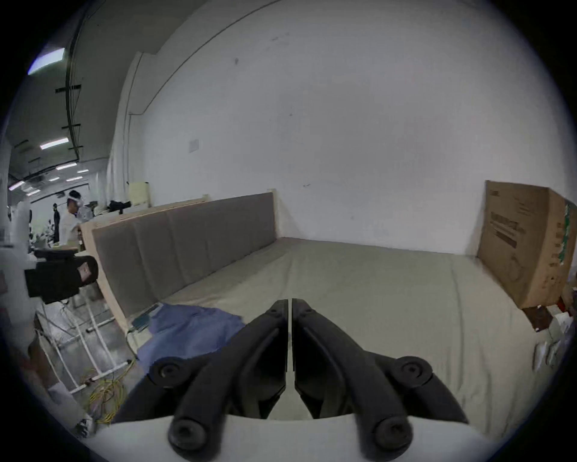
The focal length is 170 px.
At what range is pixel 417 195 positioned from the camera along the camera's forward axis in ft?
2.680

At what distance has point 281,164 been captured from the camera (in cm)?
120.1

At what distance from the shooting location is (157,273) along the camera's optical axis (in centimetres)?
54.6

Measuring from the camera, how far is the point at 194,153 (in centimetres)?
164.9

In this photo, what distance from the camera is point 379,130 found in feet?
2.703

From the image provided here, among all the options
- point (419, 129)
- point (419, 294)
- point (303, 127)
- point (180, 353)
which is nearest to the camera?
point (180, 353)

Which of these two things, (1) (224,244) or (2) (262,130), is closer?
(1) (224,244)

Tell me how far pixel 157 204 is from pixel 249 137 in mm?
2406

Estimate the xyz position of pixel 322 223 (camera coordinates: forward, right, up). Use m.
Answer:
(1.172, 0.236, 0.056)

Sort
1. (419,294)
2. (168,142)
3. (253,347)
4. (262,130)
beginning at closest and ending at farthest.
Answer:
(253,347) → (419,294) → (262,130) → (168,142)

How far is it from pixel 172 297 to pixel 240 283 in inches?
12.43

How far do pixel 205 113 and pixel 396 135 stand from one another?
5.941 ft

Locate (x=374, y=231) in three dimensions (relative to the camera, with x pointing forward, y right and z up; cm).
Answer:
(100.8, 55.3, 0.2)

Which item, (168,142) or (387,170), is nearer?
(387,170)

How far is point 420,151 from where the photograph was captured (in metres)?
0.734

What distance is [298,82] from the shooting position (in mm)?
948

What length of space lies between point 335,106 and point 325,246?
36.81 inches

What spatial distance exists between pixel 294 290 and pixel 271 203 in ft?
2.442

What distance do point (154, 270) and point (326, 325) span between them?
0.732 metres

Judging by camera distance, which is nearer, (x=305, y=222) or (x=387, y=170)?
(x=387, y=170)

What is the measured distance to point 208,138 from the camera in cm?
148.3

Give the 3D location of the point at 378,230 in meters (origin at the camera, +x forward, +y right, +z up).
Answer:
(0.994, 0.577, 0.004)

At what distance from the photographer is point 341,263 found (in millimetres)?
826
